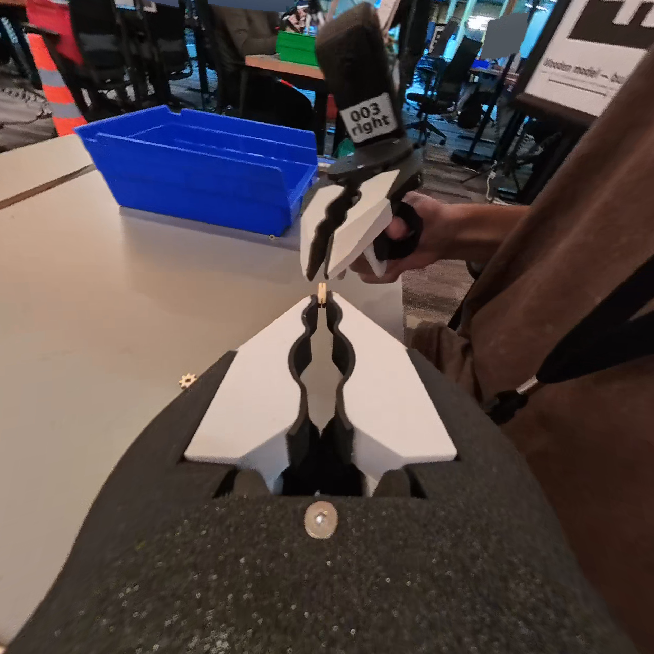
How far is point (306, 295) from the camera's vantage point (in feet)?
1.137

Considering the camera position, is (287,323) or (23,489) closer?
(287,323)

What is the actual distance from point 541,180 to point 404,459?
651 millimetres

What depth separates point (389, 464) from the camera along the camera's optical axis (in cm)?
6.5

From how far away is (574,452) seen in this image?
0.178 metres

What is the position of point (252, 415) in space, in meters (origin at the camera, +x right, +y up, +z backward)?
(-0.020, -0.023, -0.073)

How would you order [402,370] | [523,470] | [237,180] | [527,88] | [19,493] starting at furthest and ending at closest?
[527,88] → [237,180] → [19,493] → [402,370] → [523,470]

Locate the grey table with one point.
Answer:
(119, 299)

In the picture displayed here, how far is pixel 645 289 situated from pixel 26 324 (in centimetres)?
48.0

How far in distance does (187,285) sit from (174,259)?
60mm

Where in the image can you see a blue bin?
(202, 181)

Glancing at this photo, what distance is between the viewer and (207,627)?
38 mm

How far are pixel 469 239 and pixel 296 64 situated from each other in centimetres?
162.1

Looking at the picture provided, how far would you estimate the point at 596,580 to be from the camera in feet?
0.514

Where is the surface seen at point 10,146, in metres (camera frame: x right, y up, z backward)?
(-2.379, 1.352, -2.072)

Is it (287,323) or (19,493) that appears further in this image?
(19,493)

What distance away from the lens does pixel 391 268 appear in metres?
0.274

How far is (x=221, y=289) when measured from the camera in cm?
33.5

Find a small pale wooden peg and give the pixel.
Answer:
(321,291)

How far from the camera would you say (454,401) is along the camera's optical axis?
78 mm
